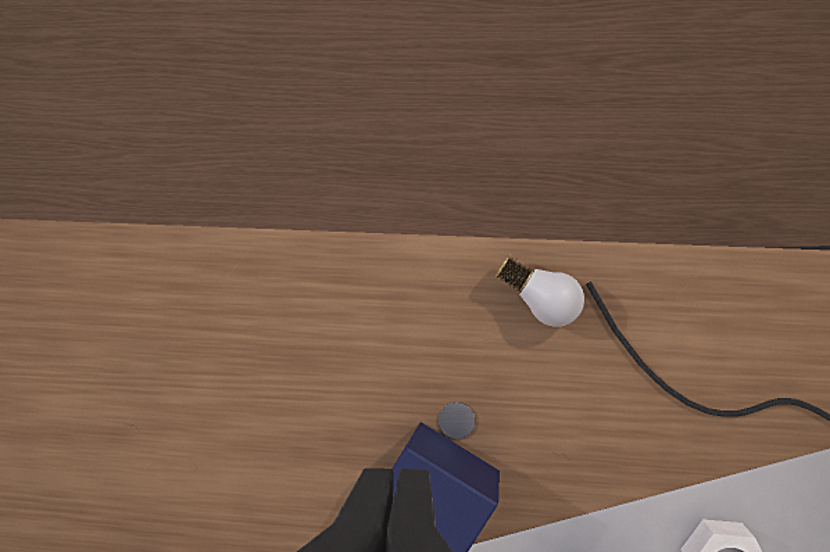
Aligning the claw with the bulb in the end effector's frame takes 0.062 m to the right and 0.023 m up.
To bring the tool in line with the cube, nudge it right.
The alignment correction needed for point [467, 529] in the gripper's frame is 0.020 m to the right and 0.098 m down.
Horizontally, point [608, 248] is offset from the gripper to the right.
The forward distance from the fingertips along the gripper's axis to the bulb is 0.227 m.
Aligning the fingers with point [411, 311], as seen in the wrist camera, takes a vertical move of 0.008 m up.
Right now, the coin is 0.259 m from the gripper tips.
